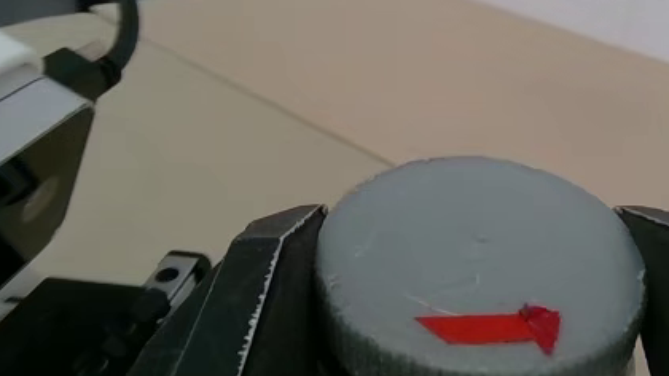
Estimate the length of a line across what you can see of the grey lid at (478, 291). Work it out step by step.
Actual size ≈ 4.1 cm
Edges: (320, 291), (642, 291)
Apparent size = 642 - 320 = 322 px
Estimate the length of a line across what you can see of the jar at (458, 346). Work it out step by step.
Actual size ≈ 3.8 cm
Edges: (326, 343), (630, 351)
Apparent size = sqrt((630 - 326)^2 + (351 - 343)^2) = 304 px
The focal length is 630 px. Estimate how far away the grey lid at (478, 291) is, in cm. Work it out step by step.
Distance = focal length * actual size / apparent size = 630 * 4.1 / 322 = 8.0 cm
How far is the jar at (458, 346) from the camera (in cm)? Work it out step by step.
Distance = focal length * actual size / apparent size = 630 * 3.8 / 304 = 7.9 cm
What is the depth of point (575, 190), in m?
0.099
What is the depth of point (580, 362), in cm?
7.2
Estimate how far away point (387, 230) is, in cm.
8.9
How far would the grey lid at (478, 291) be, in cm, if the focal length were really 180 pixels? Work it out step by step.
Distance = focal length * actual size / apparent size = 180 * 4.1 / 322 = 2.3 cm
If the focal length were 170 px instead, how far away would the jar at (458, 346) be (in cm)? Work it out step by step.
Distance = focal length * actual size / apparent size = 170 * 3.8 / 304 = 2.1 cm
